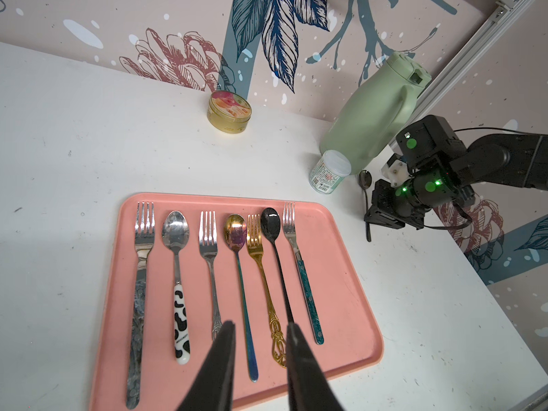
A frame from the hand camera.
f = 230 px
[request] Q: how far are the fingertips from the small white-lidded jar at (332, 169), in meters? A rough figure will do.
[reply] 0.43 m.
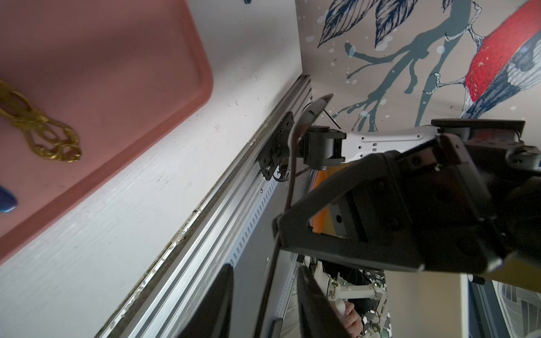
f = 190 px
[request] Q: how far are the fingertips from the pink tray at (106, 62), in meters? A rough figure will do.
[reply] 0.20 m.
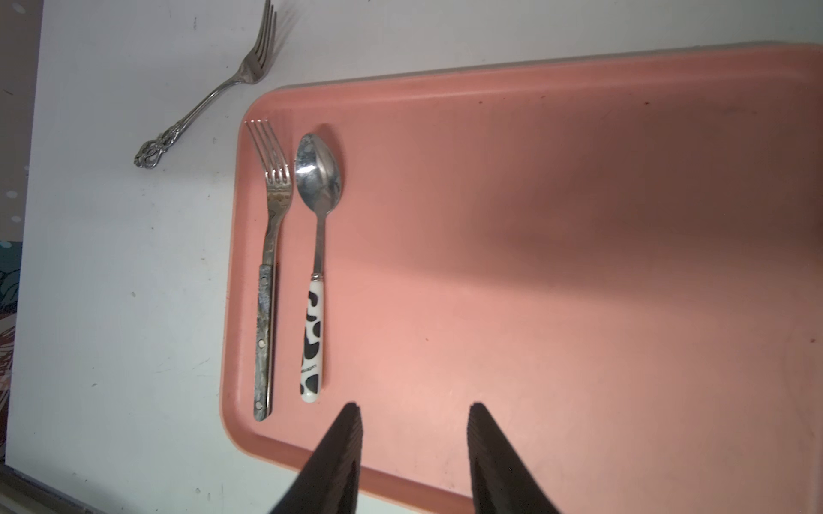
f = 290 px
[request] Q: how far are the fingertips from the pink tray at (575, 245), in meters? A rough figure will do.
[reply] 0.14 m.
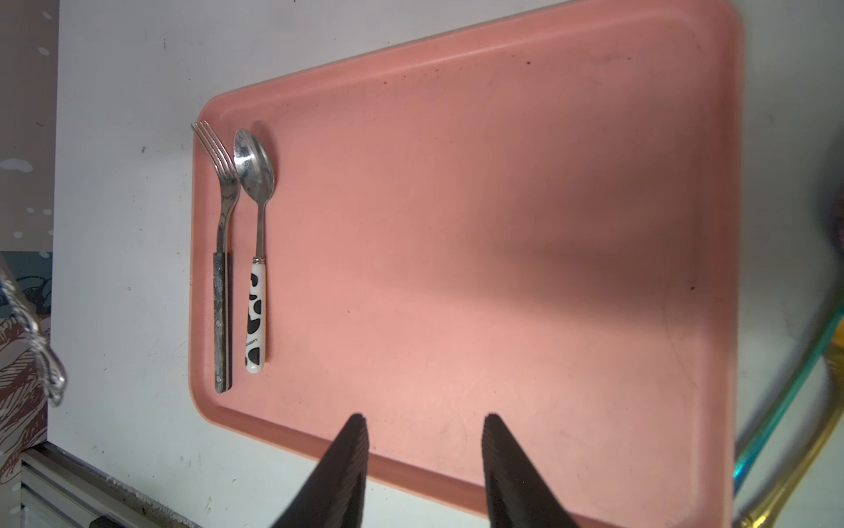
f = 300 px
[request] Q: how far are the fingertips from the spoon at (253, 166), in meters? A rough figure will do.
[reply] 0.23 m.
